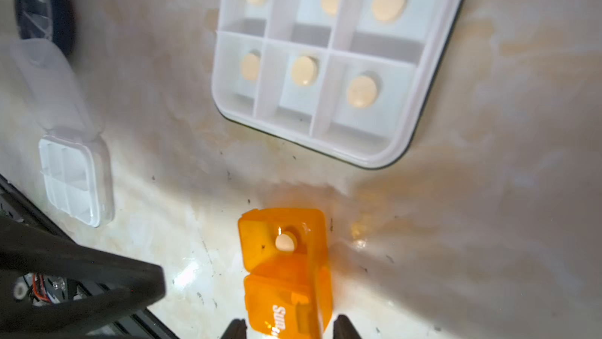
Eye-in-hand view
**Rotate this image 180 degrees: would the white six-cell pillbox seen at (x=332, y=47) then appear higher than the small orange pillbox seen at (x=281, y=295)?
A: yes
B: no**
B

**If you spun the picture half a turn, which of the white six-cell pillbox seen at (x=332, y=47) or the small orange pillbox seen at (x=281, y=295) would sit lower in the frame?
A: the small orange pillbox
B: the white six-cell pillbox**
B

